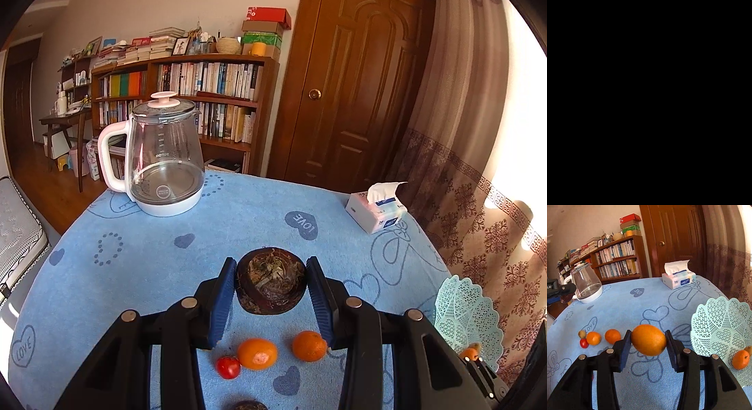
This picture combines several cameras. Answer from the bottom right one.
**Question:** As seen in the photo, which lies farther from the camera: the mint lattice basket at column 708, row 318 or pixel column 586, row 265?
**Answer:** Pixel column 586, row 265 sits farther back.

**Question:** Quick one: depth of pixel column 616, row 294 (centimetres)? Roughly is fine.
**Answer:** I'd say 42 centimetres.

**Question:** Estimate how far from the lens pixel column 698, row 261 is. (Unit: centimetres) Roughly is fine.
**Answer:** 106 centimetres, roughly.

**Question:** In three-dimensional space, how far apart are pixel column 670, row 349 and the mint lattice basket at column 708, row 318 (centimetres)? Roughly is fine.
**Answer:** I get 16 centimetres.

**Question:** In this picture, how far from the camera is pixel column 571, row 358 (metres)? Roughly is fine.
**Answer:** Depth: 0.17 metres.

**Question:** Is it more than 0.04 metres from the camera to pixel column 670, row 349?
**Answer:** Yes.

